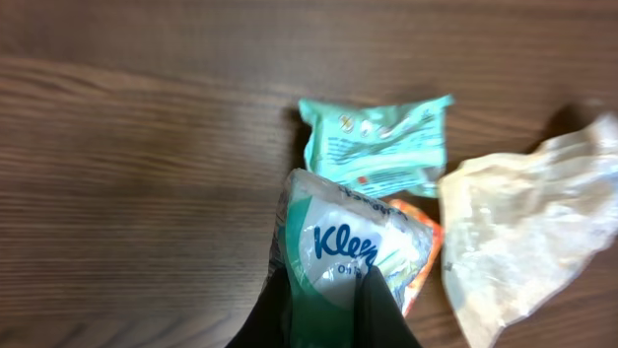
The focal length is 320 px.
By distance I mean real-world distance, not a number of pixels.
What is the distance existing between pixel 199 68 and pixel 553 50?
29.7 cm

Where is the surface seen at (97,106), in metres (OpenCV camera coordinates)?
(-0.130, -0.041, 0.194)

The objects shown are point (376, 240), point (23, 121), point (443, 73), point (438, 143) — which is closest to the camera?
point (376, 240)

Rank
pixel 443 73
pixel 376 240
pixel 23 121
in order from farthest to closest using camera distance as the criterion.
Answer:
pixel 443 73 → pixel 23 121 → pixel 376 240

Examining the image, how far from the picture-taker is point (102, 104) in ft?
0.64

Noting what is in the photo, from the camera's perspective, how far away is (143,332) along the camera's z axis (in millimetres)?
216

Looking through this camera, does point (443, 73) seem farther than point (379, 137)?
Yes

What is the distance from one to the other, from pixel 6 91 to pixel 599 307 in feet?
1.74

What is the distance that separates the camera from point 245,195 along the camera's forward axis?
22.4 centimetres

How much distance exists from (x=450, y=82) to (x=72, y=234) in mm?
290

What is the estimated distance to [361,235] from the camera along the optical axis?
7.9 cm

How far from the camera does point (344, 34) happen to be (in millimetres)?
229

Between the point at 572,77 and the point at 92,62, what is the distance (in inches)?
15.03

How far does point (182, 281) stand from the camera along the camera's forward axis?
21.9 cm

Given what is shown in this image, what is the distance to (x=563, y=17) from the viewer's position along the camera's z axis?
27.7 centimetres

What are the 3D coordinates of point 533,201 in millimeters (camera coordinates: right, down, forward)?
(185, 23, 261)

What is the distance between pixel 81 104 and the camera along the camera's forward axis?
0.19 metres

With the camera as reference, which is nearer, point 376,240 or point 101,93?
point 376,240

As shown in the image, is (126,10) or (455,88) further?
(455,88)

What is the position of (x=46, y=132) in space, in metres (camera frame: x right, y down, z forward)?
(-0.157, -0.025, 0.189)

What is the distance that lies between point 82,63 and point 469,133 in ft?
0.93

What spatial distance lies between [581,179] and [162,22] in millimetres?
339

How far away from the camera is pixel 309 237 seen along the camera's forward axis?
0.08m
